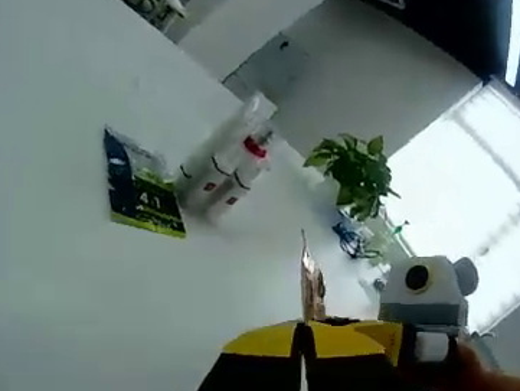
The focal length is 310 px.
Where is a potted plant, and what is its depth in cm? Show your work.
Location: (350, 160)
Edges: (335, 140), (381, 199)
Size in the image = √((381 − 335)² + (199 − 140)²) = 75 px
Real size ≈ 31.2 cm
Depth = focal length × real size / size in the image = 310 × 31.2 / 75 = 129.0 cm
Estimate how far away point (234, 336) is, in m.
0.308
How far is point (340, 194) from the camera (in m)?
1.149
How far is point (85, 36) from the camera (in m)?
0.427
